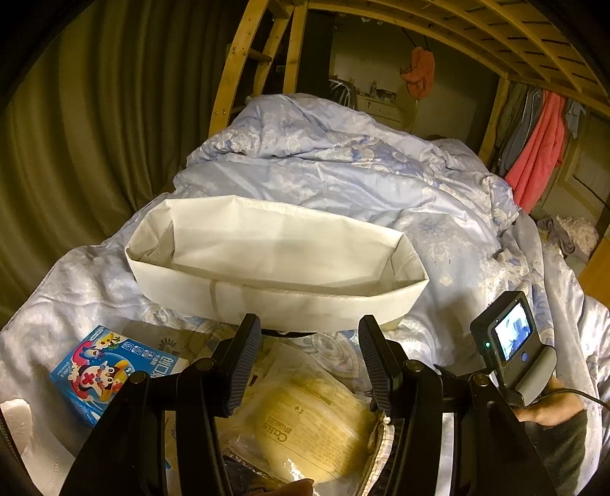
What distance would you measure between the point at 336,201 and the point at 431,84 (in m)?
0.919

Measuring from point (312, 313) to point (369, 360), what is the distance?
0.118 metres

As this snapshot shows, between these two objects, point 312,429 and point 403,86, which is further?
point 403,86

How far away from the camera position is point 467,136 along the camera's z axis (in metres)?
2.004

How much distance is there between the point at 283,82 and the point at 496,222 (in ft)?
3.556

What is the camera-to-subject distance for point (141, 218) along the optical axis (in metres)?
0.341

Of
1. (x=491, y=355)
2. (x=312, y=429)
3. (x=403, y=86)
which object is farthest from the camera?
(x=403, y=86)

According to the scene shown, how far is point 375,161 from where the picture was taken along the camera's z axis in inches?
19.89

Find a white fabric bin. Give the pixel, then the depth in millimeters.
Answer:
(275,305), 204 millimeters

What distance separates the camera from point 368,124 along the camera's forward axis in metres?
0.558

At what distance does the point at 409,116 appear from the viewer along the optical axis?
76.66 inches

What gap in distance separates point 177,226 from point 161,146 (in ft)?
4.426

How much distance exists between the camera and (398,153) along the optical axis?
0.537 m

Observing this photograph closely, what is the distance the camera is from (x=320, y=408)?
0.124 metres

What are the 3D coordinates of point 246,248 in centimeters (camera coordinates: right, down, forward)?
(-8.5, -1.5, 30.9)

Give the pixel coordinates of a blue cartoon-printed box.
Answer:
(111, 370)

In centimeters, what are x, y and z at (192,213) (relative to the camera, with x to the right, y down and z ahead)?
(-14.8, -5.9, 26.6)

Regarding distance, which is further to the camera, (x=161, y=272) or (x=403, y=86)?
(x=403, y=86)

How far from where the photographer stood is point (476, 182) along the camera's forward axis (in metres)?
0.587

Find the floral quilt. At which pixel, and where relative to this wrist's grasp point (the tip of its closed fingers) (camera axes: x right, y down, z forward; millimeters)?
(381, 183), offset (160, -203, 352)
